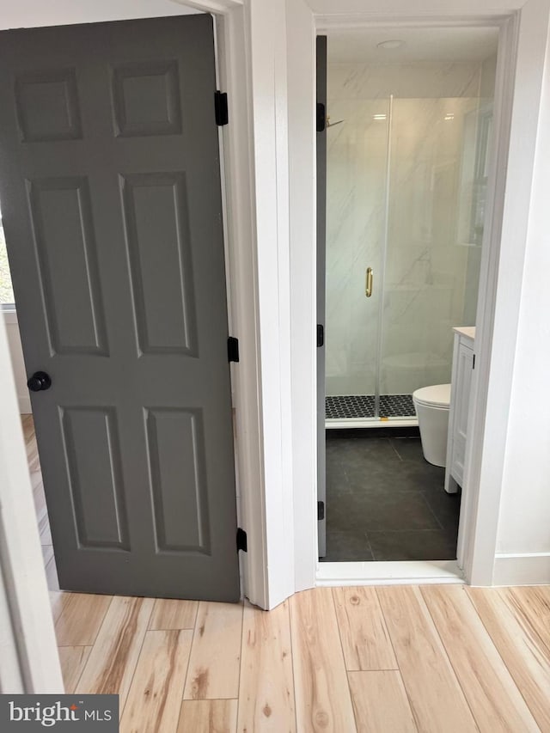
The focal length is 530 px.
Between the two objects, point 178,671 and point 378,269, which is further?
point 378,269

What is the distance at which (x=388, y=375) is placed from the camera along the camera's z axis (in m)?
4.21

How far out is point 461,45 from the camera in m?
3.23

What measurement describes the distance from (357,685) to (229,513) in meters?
0.73

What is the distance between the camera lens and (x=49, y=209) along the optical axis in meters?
1.80

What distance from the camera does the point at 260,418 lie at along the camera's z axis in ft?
6.19

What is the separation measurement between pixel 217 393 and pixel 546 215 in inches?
52.3

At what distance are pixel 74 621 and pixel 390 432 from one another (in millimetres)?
2410

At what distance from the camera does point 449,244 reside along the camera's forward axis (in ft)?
13.1

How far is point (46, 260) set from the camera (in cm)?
185

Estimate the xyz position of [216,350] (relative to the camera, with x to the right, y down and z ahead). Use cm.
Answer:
(-21, -6, 188)

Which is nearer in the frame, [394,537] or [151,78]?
[151,78]

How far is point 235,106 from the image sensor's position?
1.63 metres

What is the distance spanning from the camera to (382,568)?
232 centimetres

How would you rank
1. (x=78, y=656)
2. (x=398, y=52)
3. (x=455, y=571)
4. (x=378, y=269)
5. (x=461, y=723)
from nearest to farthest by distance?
(x=461, y=723) → (x=78, y=656) → (x=455, y=571) → (x=398, y=52) → (x=378, y=269)

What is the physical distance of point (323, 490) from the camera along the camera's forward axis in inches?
91.2

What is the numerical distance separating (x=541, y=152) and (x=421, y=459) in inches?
81.8

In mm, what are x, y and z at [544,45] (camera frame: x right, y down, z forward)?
(871, -1039, 1701)

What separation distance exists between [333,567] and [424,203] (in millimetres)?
2771

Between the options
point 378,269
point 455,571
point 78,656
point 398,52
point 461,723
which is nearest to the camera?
point 461,723

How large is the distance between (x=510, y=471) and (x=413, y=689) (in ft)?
2.95

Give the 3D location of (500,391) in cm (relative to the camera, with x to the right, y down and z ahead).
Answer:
(86, 10, 201)

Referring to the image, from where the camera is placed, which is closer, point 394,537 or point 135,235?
point 135,235
